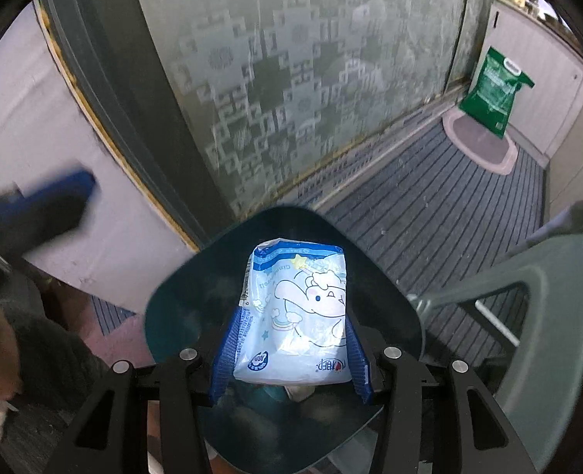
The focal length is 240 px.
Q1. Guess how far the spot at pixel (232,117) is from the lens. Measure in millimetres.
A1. The spot at pixel (232,117) lies at roughly 259 mm from the camera.

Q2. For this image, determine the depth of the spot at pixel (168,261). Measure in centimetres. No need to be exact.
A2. The spot at pixel (168,261) appears at a camera distance of 28 cm.

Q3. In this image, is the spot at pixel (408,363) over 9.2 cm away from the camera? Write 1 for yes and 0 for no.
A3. 0

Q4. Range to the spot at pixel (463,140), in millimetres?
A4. Measured from the camera, the spot at pixel (463,140) is 714 mm away.

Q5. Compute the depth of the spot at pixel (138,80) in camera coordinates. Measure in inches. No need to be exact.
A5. The camera is separated from the spot at pixel (138,80) by 6 in.

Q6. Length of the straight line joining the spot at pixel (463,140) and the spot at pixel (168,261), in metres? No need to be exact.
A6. From the spot at pixel (463,140) to the spot at pixel (168,261) it is 1.05 m.

